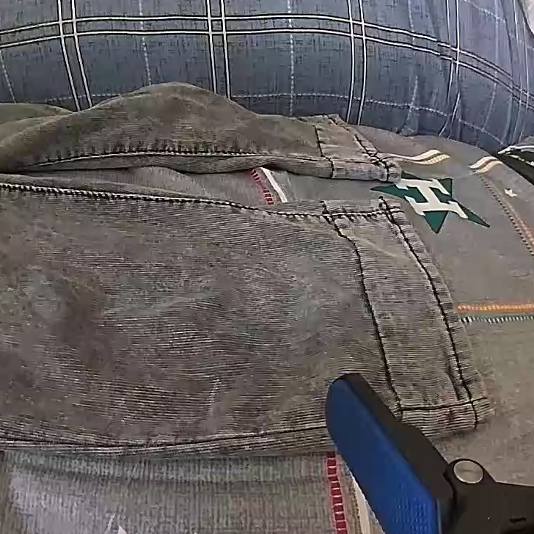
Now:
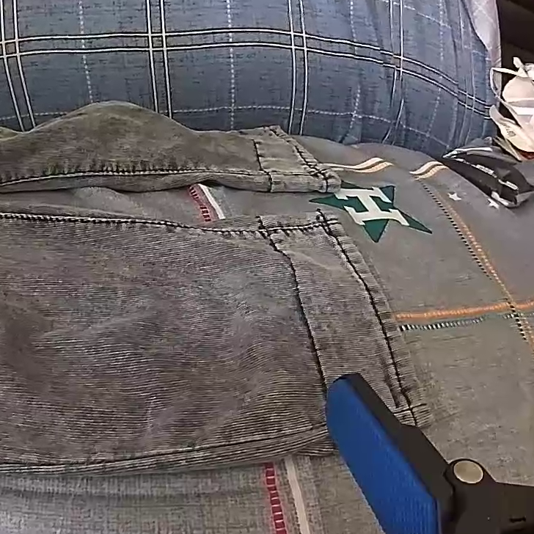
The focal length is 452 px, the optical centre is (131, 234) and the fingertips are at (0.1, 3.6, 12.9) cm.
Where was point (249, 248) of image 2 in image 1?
[314, 231]
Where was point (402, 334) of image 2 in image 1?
[463, 326]
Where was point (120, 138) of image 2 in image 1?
[182, 118]
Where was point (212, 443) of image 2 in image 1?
[277, 429]
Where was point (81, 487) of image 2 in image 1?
[139, 471]
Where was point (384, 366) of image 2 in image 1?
[445, 357]
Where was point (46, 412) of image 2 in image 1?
[106, 392]
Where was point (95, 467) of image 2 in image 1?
[155, 450]
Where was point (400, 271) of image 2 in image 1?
[460, 263]
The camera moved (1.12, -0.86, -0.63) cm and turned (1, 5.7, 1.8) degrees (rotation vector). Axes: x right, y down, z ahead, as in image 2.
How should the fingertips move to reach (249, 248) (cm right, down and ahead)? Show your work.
In image 1: (314, 231)
Lens distortion: too large to triangulate
Estimated depth: about 28.5 cm
Right of the camera: about 7.6 cm
Down from the camera: about 0.9 cm
Offset = (right, down, depth) - fingertips = (7.6, 0.9, 28.5) - (0.1, 3.6, 12.9) = (7.5, -2.7, 15.6) cm
Between the fingers? no
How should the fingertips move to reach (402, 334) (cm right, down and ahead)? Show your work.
In image 1: (463, 326)
Lens distortion: large, but it has little effect on this depth
Corrected for the turn = (463, 326) rotated by (-1, -5.7, -1.8) degrees = (402, 319)
Disparity in y = 319 - 334 = -15 px
Pixels from centre = 319 - 234 = 85 px
Depth = (focal length * move down - pixels from centre * move ahead) / disparity = (452 * (-0.86) - 85 * (-0.63)) / (-15) = (-388.72 - (-53.55)) / (-15) = -335.17 / (-15) = 22.3 cm
Right of the camera: about 15.7 cm
Down from the camera: about 5.8 cm
Offset = (right, down, depth) - fingertips = (15.7, 5.8, 22.3) - (0.1, 3.6, 12.9) = (15.6, 2.2, 9.4) cm
Between the fingers? no
